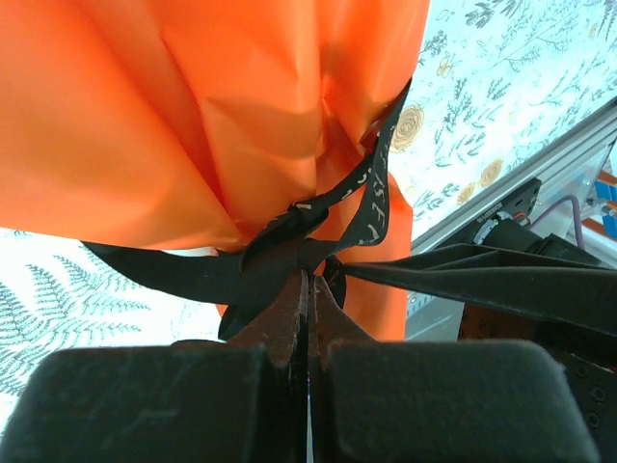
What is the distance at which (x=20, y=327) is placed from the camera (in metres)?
0.21

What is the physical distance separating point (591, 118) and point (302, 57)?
53.4 cm

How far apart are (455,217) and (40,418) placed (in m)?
0.46

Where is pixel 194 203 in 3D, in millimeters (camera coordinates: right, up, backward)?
(-45, 12, -154)

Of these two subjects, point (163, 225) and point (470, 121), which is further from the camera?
point (470, 121)

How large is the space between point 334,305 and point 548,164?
1.713 ft

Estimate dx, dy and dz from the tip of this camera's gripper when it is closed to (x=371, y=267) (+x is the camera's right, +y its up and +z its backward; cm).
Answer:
(3.0, 0.2, -3.0)

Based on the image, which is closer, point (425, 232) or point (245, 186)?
point (245, 186)

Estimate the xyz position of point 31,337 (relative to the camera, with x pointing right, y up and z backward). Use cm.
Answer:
(-16.2, -6.2, -22.2)

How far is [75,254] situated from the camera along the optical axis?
208mm

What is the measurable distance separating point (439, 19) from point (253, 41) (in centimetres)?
17.9

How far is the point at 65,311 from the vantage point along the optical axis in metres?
0.22

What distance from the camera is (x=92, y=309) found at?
0.767 ft

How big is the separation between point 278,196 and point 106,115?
0.269 ft

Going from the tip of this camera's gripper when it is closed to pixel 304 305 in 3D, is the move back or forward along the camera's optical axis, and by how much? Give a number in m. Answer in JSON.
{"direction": "back", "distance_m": 0.042}

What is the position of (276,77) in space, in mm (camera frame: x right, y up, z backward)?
(-11, 60, -146)

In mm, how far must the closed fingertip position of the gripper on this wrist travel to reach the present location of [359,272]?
40

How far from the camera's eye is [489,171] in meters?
0.42

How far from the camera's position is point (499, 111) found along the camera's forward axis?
36.5 cm

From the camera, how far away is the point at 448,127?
33.4 centimetres

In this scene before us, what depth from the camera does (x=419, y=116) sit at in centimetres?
30.3

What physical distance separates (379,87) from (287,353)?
133mm

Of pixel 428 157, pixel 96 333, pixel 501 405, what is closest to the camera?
pixel 501 405

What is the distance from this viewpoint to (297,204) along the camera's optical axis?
0.604 feet

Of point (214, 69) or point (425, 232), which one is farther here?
point (425, 232)

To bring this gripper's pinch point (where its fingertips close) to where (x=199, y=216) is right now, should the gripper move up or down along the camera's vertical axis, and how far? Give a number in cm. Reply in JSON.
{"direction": "up", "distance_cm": 2.5}

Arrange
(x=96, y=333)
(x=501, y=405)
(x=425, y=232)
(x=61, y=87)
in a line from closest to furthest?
(x=501, y=405)
(x=61, y=87)
(x=96, y=333)
(x=425, y=232)
